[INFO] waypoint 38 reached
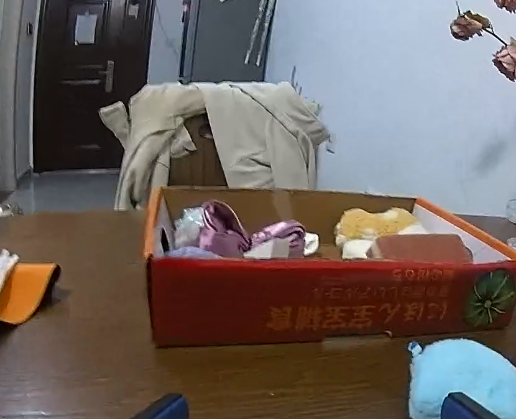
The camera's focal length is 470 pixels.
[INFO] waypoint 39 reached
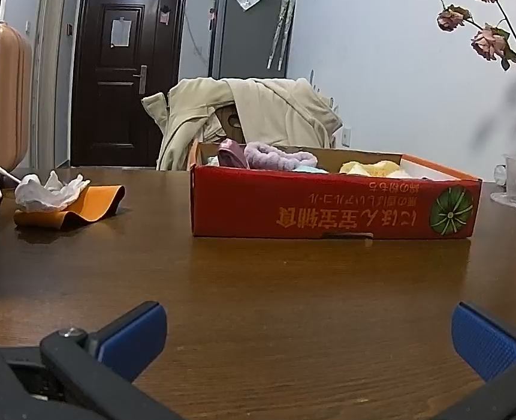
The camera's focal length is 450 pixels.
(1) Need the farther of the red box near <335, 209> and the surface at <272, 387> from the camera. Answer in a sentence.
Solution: Between the surface at <272, 387> and the red box near <335, 209>, the one that lies farther from the camera is the red box near <335, 209>.
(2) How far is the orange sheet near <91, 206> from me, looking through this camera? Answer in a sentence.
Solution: The z-distance from the camera to the orange sheet near <91, 206> is 0.49 m.
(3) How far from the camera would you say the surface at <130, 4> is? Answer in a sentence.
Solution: The camera is separated from the surface at <130, 4> by 4.39 m.
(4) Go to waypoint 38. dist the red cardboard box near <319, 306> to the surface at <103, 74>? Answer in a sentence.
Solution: The straight-line distance between the red cardboard box near <319, 306> and the surface at <103, 74> is 4.63 m.
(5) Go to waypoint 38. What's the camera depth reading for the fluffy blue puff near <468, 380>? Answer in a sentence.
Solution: Along the camera's viewing axis, the fluffy blue puff near <468, 380> is 0.24 m out.
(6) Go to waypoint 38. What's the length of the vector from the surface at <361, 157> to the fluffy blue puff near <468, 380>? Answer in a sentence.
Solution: Measured point to point, the surface at <361, 157> and the fluffy blue puff near <468, 380> are 1.59 m apart.
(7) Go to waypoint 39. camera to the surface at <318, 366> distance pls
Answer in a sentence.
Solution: The range from the camera to the surface at <318, 366> is 0.24 m.
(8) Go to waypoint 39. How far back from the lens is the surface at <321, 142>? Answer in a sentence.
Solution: From the lens, the surface at <321, 142> is about 1.33 m away.
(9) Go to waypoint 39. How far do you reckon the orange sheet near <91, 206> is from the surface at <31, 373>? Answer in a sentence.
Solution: The distance from the orange sheet near <91, 206> to the surface at <31, 373> is 0.43 m.
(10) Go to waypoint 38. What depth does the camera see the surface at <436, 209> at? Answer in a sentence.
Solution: The surface at <436, 209> lies at roughly 0.53 m from the camera.
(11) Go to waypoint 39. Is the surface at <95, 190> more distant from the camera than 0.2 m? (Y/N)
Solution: Y
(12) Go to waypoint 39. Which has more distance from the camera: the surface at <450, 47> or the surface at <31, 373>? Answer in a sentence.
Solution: Between the surface at <31, 373> and the surface at <450, 47>, the greater distance from the camera belongs to the surface at <450, 47>.
